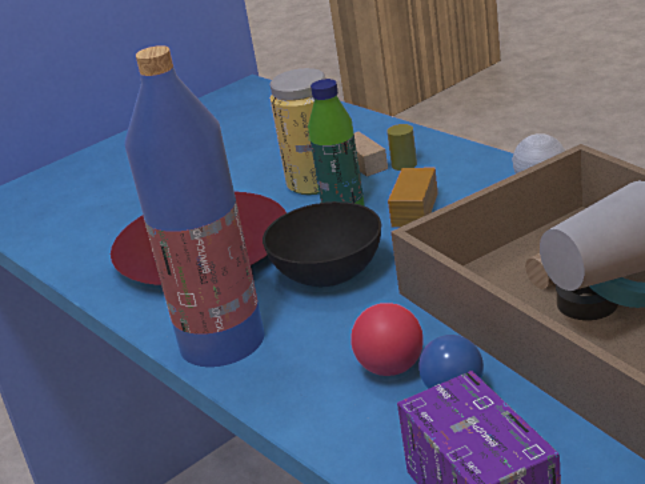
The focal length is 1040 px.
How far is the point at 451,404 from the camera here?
0.811m

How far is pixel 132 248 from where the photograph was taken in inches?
48.56

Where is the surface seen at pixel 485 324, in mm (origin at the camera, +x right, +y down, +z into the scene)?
(150, 76, 962)

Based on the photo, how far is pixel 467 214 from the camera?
1086 millimetres

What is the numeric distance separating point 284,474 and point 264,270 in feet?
2.483

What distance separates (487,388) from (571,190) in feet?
1.334

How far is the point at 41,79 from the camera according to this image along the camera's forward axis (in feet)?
4.816

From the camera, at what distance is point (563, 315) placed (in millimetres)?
1008

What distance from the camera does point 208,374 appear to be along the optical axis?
1.018 meters

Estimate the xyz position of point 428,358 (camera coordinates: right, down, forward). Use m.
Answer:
(0.092, 0.101, 0.910)

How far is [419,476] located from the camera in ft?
2.740

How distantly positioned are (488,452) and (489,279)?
1.132 ft

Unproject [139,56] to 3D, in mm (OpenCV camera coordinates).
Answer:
(-159, -161, 904)

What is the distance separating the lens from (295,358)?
101.9 centimetres

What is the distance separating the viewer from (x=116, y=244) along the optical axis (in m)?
1.235

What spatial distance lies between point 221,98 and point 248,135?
0.167 meters
